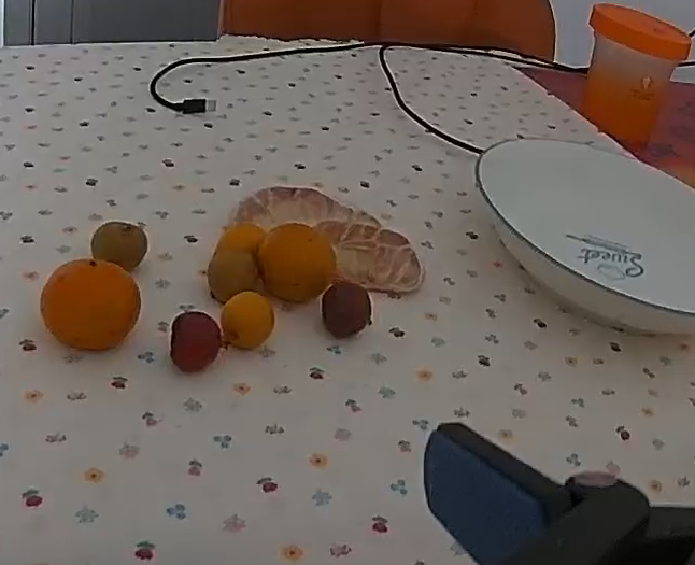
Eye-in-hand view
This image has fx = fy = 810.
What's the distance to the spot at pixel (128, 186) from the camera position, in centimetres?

46.2cm.

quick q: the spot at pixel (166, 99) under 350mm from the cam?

No.

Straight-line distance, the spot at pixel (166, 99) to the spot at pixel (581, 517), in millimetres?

541mm.

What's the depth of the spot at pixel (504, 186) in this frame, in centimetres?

50.2cm.

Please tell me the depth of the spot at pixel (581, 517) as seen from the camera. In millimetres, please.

93mm.

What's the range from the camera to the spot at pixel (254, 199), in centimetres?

44.1cm.

